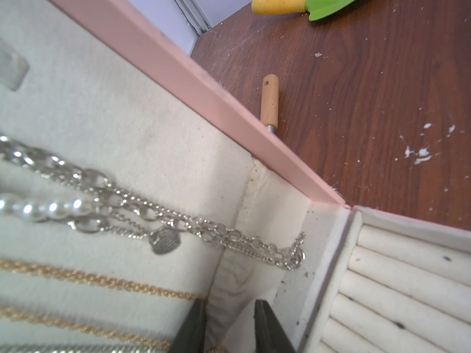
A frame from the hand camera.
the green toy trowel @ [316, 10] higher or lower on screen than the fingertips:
higher
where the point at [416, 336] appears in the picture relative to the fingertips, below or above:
below
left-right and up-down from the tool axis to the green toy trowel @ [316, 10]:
13 cm right, 18 cm up
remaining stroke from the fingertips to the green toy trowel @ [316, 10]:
30 cm
